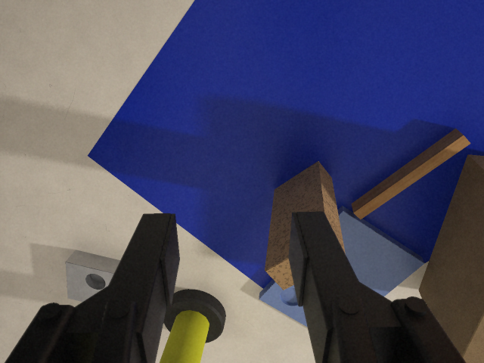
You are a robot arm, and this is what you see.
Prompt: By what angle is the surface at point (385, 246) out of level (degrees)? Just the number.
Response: 0

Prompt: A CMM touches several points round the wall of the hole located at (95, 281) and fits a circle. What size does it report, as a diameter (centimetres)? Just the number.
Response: 3

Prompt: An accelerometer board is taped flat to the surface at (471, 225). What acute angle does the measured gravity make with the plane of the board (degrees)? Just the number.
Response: 0

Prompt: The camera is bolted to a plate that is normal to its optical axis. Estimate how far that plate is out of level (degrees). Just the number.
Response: 28

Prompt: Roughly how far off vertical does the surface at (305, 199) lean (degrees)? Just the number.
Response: 0

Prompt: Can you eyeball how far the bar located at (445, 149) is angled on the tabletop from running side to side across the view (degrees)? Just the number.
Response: 47

